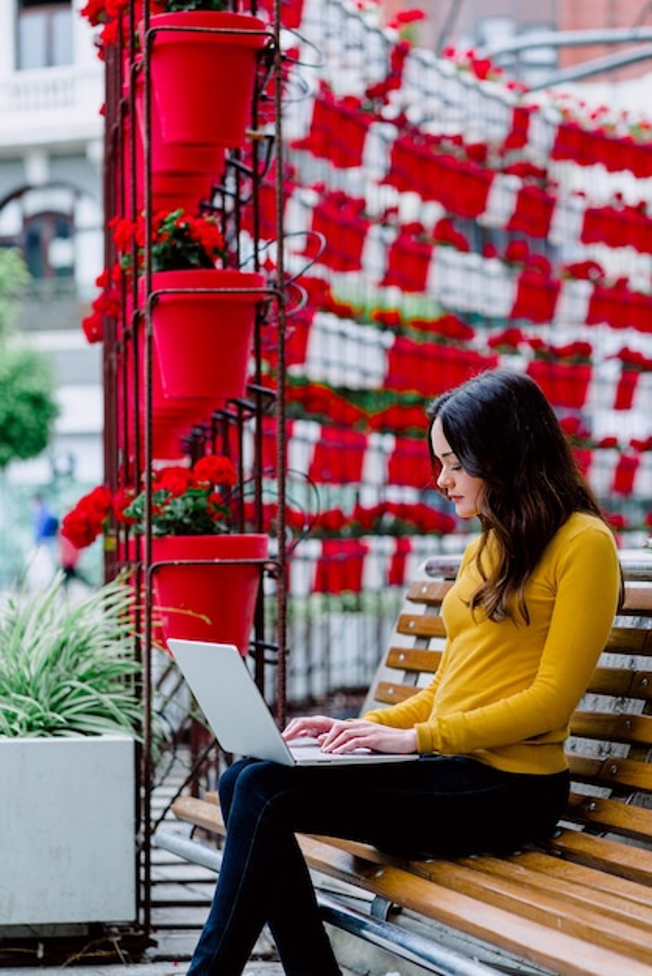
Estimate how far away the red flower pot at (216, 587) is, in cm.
660.1
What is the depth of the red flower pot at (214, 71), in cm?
648.7
